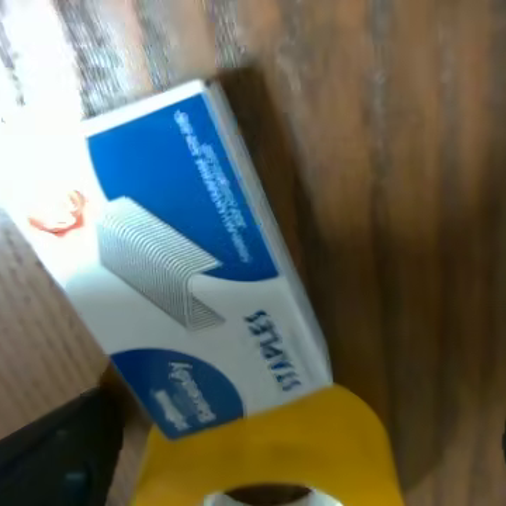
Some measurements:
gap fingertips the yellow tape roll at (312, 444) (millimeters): 15
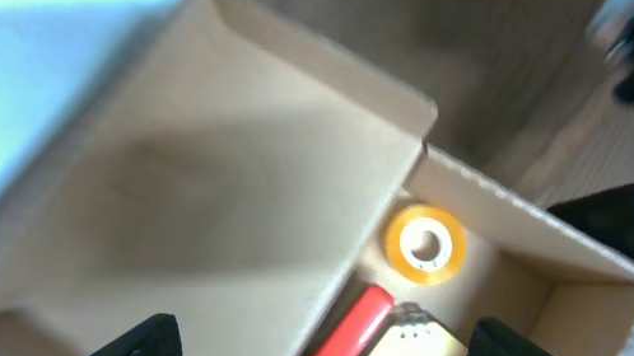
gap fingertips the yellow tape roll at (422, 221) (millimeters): 230
